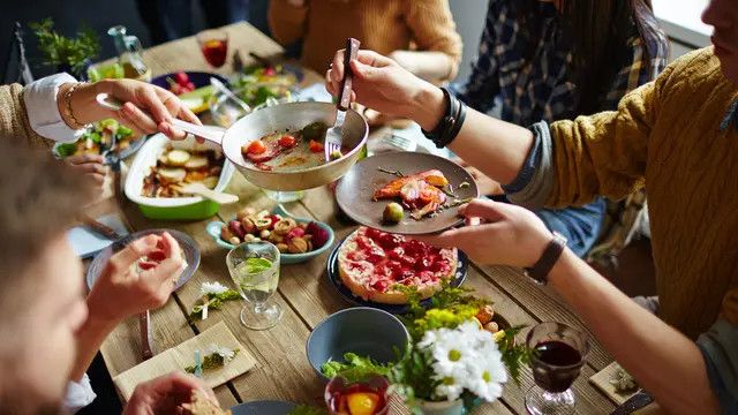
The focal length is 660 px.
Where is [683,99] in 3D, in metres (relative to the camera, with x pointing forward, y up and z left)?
(1.37, 0.22, -0.65)

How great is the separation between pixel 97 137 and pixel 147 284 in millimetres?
962

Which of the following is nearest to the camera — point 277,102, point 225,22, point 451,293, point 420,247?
point 451,293

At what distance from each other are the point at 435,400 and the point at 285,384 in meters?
0.46

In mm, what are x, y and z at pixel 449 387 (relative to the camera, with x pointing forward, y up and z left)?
(860, -234, -104)

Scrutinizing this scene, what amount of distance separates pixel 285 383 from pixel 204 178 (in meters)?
0.76

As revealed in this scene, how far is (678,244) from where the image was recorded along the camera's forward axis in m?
1.33

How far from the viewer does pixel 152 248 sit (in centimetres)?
124

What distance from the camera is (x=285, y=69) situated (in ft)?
7.80

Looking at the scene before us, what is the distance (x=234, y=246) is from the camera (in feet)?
5.18

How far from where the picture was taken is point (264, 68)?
2402mm

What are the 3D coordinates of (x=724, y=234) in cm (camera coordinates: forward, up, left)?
(122, -5, -66)

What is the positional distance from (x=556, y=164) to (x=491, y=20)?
2.64 feet

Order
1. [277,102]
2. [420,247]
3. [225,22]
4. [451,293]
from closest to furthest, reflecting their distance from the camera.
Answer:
[451,293] < [420,247] < [277,102] < [225,22]

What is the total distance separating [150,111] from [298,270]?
53 centimetres

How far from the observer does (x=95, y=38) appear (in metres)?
2.54

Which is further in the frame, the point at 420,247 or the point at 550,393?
the point at 420,247

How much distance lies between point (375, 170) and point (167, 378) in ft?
2.35

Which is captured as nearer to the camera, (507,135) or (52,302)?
(52,302)

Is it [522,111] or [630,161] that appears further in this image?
[522,111]

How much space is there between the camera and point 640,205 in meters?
1.96

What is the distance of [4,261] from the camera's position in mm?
776
